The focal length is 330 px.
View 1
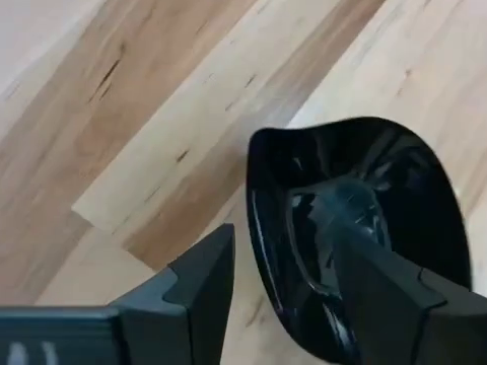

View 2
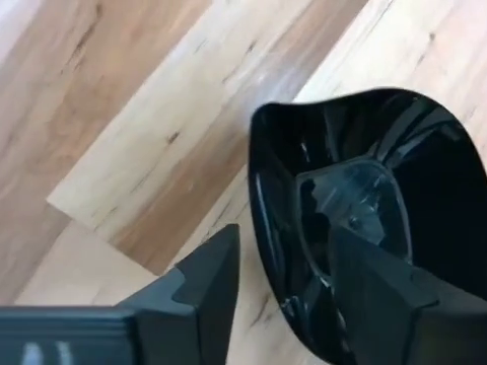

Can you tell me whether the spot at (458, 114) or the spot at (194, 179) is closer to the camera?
spot at (194, 179)

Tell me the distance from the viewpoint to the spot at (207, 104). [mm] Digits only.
117

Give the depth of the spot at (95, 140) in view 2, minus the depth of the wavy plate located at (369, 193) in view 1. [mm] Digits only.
-29

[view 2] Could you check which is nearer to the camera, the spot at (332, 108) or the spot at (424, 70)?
spot at (332, 108)

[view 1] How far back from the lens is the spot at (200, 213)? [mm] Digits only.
132

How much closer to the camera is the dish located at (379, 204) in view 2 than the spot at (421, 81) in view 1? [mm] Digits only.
33

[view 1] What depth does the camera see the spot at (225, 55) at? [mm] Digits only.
139

